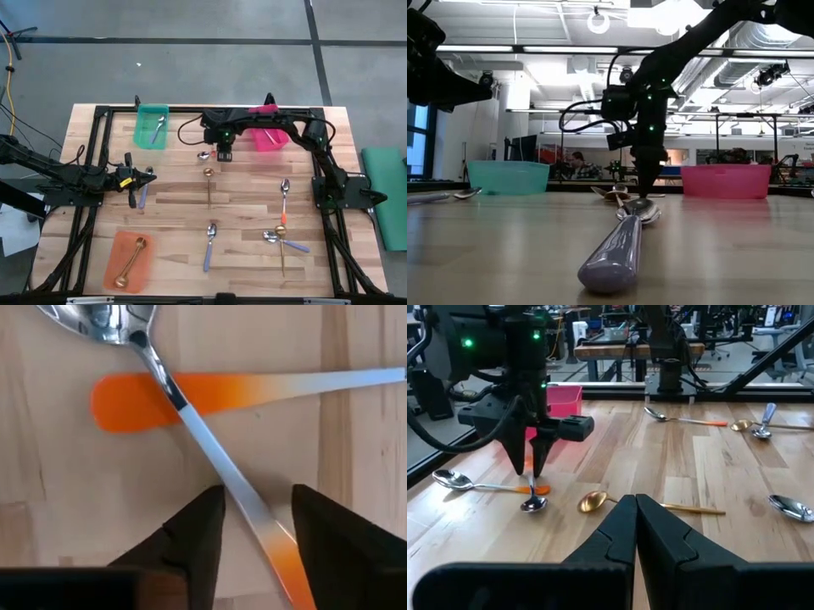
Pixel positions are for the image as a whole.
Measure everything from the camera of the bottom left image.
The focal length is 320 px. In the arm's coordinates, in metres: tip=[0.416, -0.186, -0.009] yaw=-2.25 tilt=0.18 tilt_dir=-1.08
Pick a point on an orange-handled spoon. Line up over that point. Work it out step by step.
Orange-handled spoon: pixel (219, 457)
Where the gripper would land: (259, 498)
Gap right in the picture ≈ -0.013 m
Gap up in the picture ≈ 0.015 m
Picture right, in the arm's axes = (cos(yaw), sin(yaw)) = (cos(-2.25), sin(-2.25)) = (-0.628, -0.778)
Picture up, in the arm's axes = (-sin(yaw), cos(yaw)) = (0.778, -0.628)
Move = gap right · picture right + gap up · picture up = -0.013 · (-0.628, -0.778) + 0.015 · (0.778, -0.628) = (0.020, 0.001) m
New position = tip + move = (0.416, -0.186) + (0.020, 0.001) = (0.436, -0.185) m
Length of the move = √(0.020² + 0.001²) = 0.02002 m
Lined up before the move (within 0.02 m)? 0.02002 ≥ 0.02, so no
